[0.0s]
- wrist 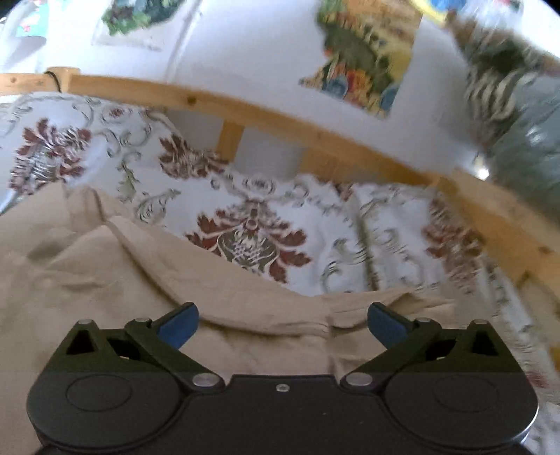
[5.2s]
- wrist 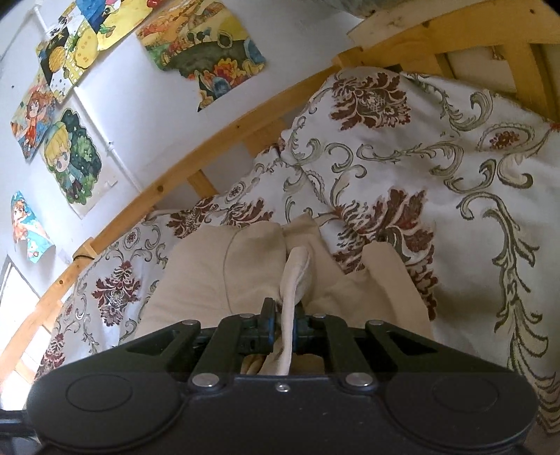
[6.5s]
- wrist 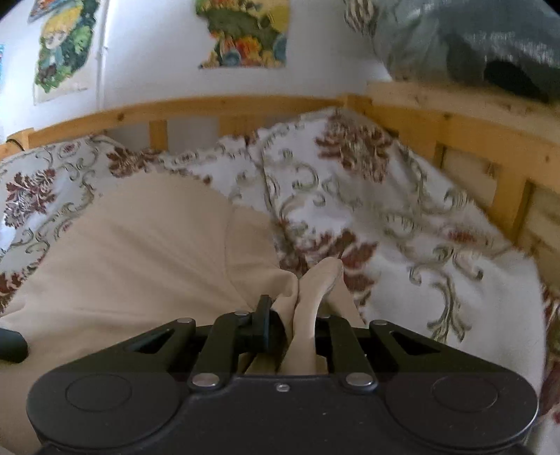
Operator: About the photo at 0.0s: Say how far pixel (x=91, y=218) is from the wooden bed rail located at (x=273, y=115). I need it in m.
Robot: Approximately 0.41 m.
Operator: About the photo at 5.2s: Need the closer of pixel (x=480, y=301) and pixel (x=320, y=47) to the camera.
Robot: Pixel (x=480, y=301).
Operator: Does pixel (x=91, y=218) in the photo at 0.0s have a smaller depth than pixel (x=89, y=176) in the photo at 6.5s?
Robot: Yes.
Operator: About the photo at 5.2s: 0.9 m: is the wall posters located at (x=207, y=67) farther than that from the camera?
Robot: No.
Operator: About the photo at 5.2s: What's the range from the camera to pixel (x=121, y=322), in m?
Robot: Approximately 0.50 m.
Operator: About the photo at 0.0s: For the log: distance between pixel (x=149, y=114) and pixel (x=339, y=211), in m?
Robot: Approximately 0.45 m.
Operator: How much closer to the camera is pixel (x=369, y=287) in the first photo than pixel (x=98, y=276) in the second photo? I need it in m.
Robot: 0.24 m.
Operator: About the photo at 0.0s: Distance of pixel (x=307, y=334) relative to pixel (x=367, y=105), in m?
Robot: Approximately 0.59 m.
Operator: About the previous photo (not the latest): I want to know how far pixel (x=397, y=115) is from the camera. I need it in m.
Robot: Approximately 0.36 m.
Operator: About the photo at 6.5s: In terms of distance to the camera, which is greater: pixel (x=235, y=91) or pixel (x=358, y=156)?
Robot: Pixel (x=235, y=91).
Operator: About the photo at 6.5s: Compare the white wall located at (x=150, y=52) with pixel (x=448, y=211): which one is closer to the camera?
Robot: Pixel (x=448, y=211).
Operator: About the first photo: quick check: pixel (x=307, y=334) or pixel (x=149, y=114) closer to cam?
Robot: Pixel (x=307, y=334).
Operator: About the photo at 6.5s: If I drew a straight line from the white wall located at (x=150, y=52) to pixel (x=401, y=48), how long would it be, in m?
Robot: Approximately 0.64 m.
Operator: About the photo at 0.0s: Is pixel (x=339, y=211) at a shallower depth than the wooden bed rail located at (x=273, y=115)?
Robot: Yes.
